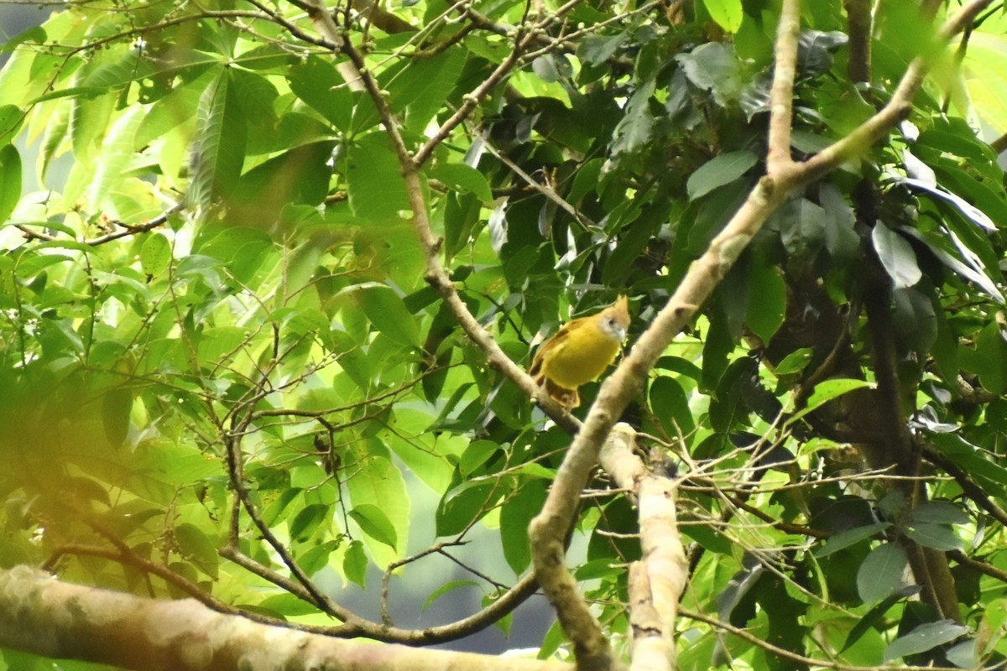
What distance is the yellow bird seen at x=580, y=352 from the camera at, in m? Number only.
1.55
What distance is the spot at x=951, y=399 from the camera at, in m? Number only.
1.64
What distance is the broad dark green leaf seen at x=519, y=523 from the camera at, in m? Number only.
1.51
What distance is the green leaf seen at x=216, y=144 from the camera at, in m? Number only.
1.49
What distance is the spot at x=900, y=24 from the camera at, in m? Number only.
0.82
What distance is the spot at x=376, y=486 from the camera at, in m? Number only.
1.70
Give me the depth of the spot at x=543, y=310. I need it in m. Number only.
1.59
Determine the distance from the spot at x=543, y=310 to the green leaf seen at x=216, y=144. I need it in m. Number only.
0.39
